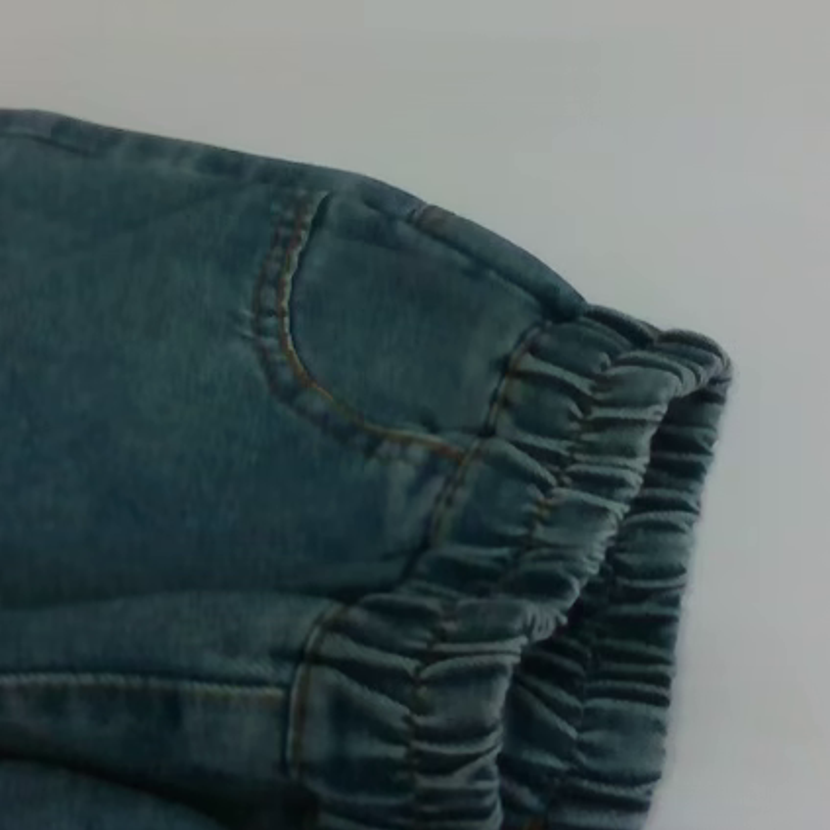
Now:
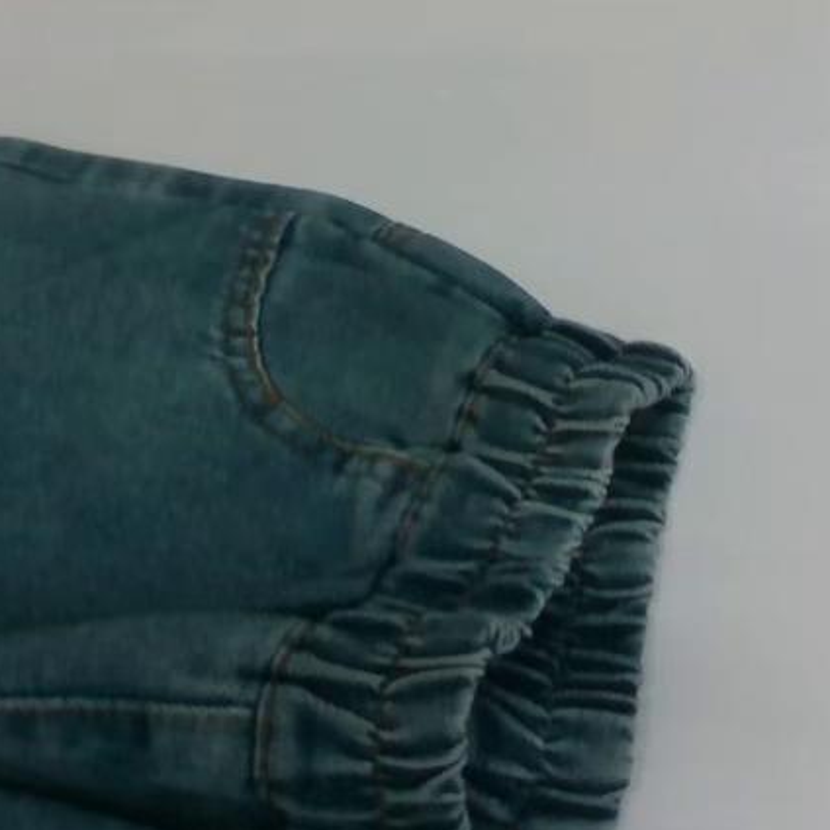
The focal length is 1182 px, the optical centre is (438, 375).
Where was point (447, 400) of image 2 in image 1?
[481, 384]
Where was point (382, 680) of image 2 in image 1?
[417, 664]
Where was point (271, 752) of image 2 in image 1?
[304, 734]
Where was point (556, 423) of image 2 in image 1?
[593, 411]
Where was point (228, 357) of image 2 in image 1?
[258, 337]
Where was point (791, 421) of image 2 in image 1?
[827, 415]
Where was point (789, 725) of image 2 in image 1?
[823, 719]
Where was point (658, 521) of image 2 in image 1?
[693, 512]
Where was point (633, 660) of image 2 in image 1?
[666, 652]
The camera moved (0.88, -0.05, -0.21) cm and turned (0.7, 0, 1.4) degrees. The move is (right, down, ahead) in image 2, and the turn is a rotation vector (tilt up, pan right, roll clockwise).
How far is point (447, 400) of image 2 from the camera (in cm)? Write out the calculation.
In image 1: (481, 384)
Lens distortion: small
With the camera's turn undone = (481, 384) rotated by (-0.7, 0, -1.4) degrees = (481, 397)
Disparity in x = 481 - 447 = 34 px
Pixels from centre = 481 - 438 = 43 px
Depth = (focal length × move right - pixels from centre × move ahead) / disparity = (1182 × 0.88 - 43 × (-0.21)) / 34 = (1040.16 - (-9.03)) / 34 = 1049.19 / 34 = 30.9 cm
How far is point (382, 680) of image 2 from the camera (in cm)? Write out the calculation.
In image 1: (417, 664)
Lens distortion: small
With the camera's turn undone = (417, 664) rotated by (-0.7, 0, -1.4) degrees = (424, 680)
Disparity in x = 424 - 382 = 42 px
Pixels from centre = 424 - 438 = -14 px
Depth = (focal length × move right - pixels from centre × move ahead) / disparity = (1182 × 0.88 - (-14) × (-0.21)) / 42 = (1040.16 - 2.94) / 42 = 1037.22 / 42 = 24.7 cm
